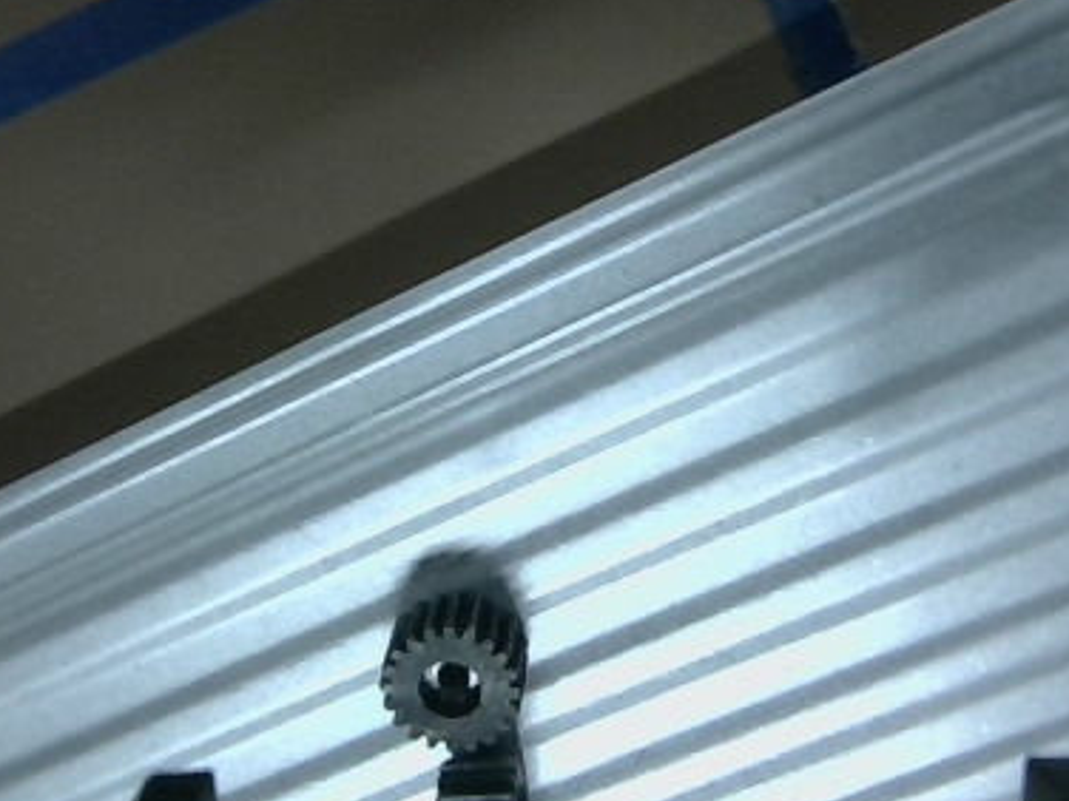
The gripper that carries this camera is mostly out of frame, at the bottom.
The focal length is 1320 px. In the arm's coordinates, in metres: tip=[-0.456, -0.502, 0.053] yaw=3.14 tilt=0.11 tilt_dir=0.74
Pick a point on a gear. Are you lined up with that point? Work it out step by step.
Gear: at (456, 668)
Spot straight below the gripper: (614, 641)
Gap right in the picture: about -0.024 m
Gap up in the picture: about -0.002 m
Picture right, in the arm's axes = (cos(yaw), sin(yaw)) = (cos(3.14), sin(3.14)) = (-1.000, 0.002)
Picture up, in the arm's axes = (-sin(yaw), cos(yaw)) = (-0.002, -1.000)
Move = gap right * picture right + gap up * picture up = -0.024 * (-1.000, 0.002) + (-0.002) * (-0.002, -1.000) = (0.024, 0.002) m
New position = tip + move = (-0.456, -0.502) + (0.024, 0.002) = (-0.432, -0.500) m
Distance to move = sqrt(0.024^2 + 0.002^2) = 0.024 m
Lined up (within 0.02 m)? 0.024 >= 0.02, so no
